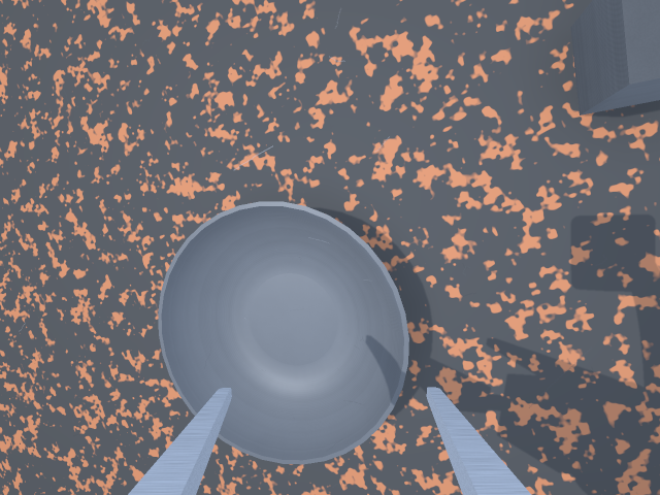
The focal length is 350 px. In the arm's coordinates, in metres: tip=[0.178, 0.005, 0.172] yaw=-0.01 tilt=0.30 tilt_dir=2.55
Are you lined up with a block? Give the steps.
Block: at (617, 54)
Going straight down, the gripper lands at: (367, 316)
Gap right in the image ~ 0.127 m
Gap up in the image ~ 0.151 m
Image right, in the arm's axes = (cos(yaw), sin(yaw)) = (cos(-0.01), sin(-0.01)) = (1.000, -0.010)
Image up, in the arm's axes = (-sin(yaw), cos(yaw)) = (0.010, 1.000)
Move = gap right * image right + gap up * image up = 0.127 * (1.000, -0.010) + 0.151 * (0.010, 1.000) = (0.129, 0.150) m
New position = tip + move = (0.178, 0.005) + (0.129, 0.150) = (0.307, 0.155) m
Length of the move = sqrt(0.129**2 + 0.150**2) = 0.198 m
Lined up (within 0.02 m)? 0.198 >= 0.02, so no
